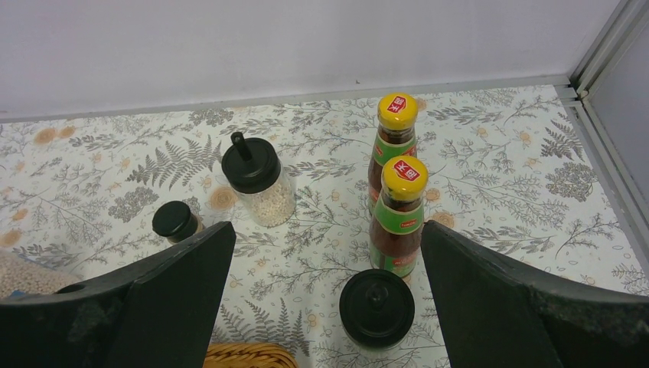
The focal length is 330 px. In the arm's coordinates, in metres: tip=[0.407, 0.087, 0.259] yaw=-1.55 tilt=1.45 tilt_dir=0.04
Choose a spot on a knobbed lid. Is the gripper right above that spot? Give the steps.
Knobbed lid: at (377, 300)
Spot straight below the gripper: (350, 306)
Offset right in the image ≈ 0.022 m
Offset up in the image ≈ 0.002 m
Image right, in the arm's axes = (cos(yaw), sin(yaw)) = (cos(-1.55), sin(-1.55)) = (0.021, -1.000)
Image up, in the arm's axes = (-sin(yaw), cos(yaw)) = (1.000, 0.021)
Move = offset right · image right + offset up · image up = 0.022 · (0.021, -1.000) + 0.002 · (1.000, 0.021) = (0.002, -0.022) m
Target = tip + move = (0.407, 0.087) + (0.002, -0.022) = (0.409, 0.065) m
Length of the move = √(0.002² + (-0.022)²) = 0.022 m
Lined up (within 0.02 m)? 0.022 ≥ 0.02, so no
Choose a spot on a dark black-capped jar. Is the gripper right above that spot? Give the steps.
Dark black-capped jar: at (177, 224)
Spot straight below the gripper: (350, 306)
Offset right in the image ≈ -0.174 m
Offset up in the image ≈ 0.086 m
Image right, in the arm's axes = (cos(yaw), sin(yaw)) = (cos(-1.55), sin(-1.55)) = (0.021, -1.000)
Image up, in the arm's axes = (-sin(yaw), cos(yaw)) = (1.000, 0.021)
Move = offset right · image right + offset up · image up = -0.174 · (0.021, -1.000) + 0.086 · (1.000, 0.021) = (0.082, 0.176) m
Target = tip + move = (0.407, 0.087) + (0.082, 0.176) = (0.489, 0.263) m
Length of the move = √(0.082² + 0.176²) = 0.194 m
Lined up (within 0.02 m)? 0.194 ≥ 0.02, so no
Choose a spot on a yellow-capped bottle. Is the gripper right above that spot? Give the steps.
Yellow-capped bottle: at (395, 142)
Spot straight below the gripper: (350, 306)
Offset right in the image ≈ 0.048 m
Offset up in the image ≈ 0.124 m
Image right, in the arm's axes = (cos(yaw), sin(yaw)) = (cos(-1.55), sin(-1.55)) = (0.021, -1.000)
Image up, in the arm's axes = (-sin(yaw), cos(yaw)) = (1.000, 0.021)
Move = offset right · image right + offset up · image up = 0.048 · (0.021, -1.000) + 0.124 · (1.000, 0.021) = (0.125, -0.045) m
Target = tip + move = (0.407, 0.087) + (0.125, -0.045) = (0.532, 0.042) m
Length of the move = √(0.125² + (-0.045)²) = 0.133 m
Lined up (within 0.02 m)? 0.133 ≥ 0.02, so no
